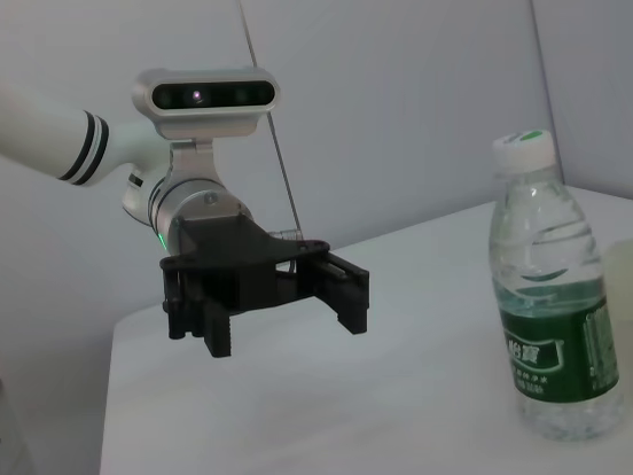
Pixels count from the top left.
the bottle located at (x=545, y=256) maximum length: 18.0 centimeters.
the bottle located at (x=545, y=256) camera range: 38.0 centimeters.
